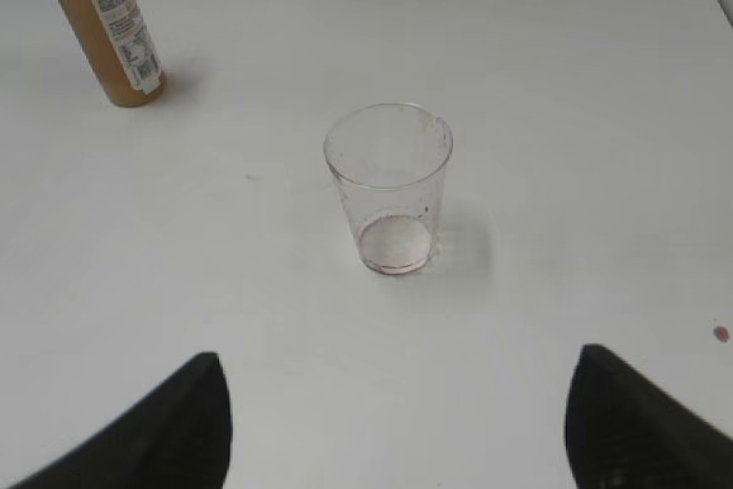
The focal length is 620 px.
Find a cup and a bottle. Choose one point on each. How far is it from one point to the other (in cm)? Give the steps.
Cup: pixel (386, 151), depth ≈ 40.2 cm
Bottle: pixel (105, 18), depth ≈ 45.0 cm
Difference across the image ≈ 22.8 cm
Depth difference = 45.0 - 40.2 = 4.8 cm
Distance = √(difference across the image² + depth difference²) = √(22.8² + 4.8²) = 23.3 cm
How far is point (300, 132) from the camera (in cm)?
48.7
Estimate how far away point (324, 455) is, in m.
0.336
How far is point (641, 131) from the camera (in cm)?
47.2
